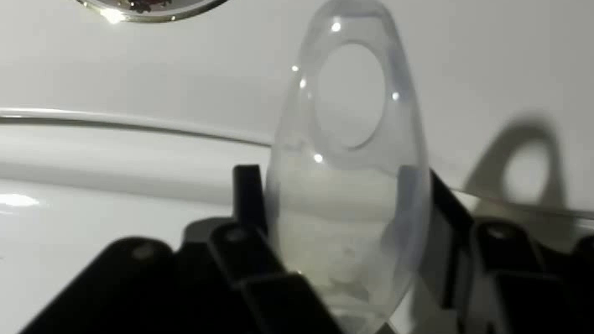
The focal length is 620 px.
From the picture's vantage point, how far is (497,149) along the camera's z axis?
0.278 m

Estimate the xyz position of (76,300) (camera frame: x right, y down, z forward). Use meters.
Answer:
(-0.037, 0.023, 0.102)

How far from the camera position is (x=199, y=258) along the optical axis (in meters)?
0.126

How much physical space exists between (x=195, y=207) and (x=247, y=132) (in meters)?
0.041

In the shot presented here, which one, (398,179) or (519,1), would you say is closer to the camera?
(398,179)

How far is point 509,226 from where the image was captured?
13.6cm

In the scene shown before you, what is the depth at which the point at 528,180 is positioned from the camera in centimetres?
27.7

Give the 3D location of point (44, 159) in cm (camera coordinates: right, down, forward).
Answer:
(-11.5, -0.3, 27.1)

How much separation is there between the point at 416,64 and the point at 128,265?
0.202 m

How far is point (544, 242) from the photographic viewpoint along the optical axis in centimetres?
27.7

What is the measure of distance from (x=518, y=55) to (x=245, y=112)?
124mm

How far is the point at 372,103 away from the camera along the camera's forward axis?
0.874ft

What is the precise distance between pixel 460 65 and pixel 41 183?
19.7 cm

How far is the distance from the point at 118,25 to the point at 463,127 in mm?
164

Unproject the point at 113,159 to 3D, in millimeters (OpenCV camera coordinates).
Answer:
(-83, -3, 272)

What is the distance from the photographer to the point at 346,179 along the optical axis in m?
0.252

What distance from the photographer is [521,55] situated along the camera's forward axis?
0.286 metres

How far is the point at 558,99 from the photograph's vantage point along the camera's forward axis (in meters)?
0.283

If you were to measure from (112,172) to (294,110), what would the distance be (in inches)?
3.46
